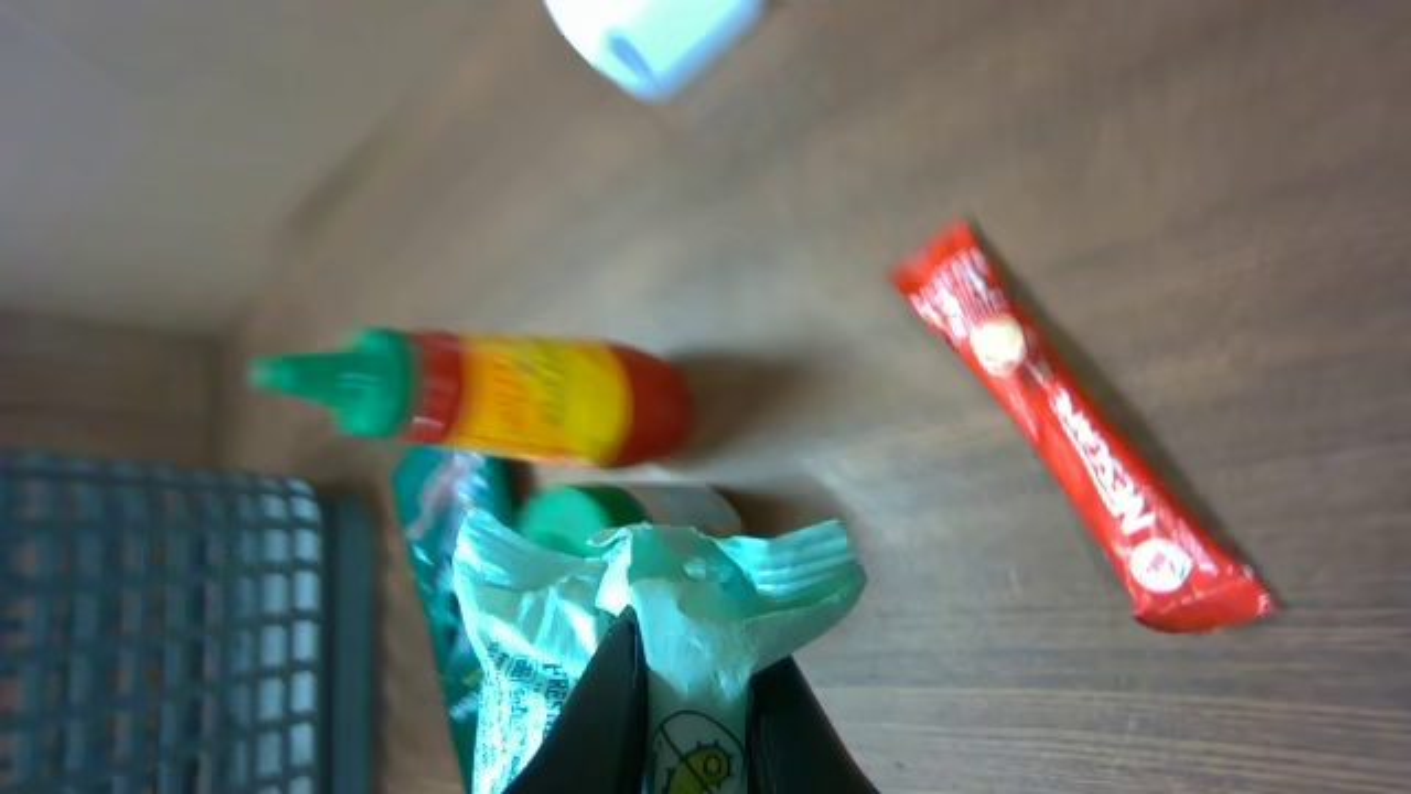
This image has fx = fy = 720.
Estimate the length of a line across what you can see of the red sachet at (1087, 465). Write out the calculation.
Physical span ≈ 15.3 cm
Endpoints: (915, 256), (1221, 627)
Span in the image = √((1221 - 915)² + (627 - 256)²) = 481 px
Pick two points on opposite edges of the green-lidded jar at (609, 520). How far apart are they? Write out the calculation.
Physical span ≈ 9.4 cm
Endpoints: (518, 523), (737, 516)
Span in the image = √((737 - 518)² + (523 - 516)²) = 219 px
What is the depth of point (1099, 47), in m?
0.244
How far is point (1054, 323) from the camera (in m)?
0.245
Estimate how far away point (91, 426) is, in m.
0.848
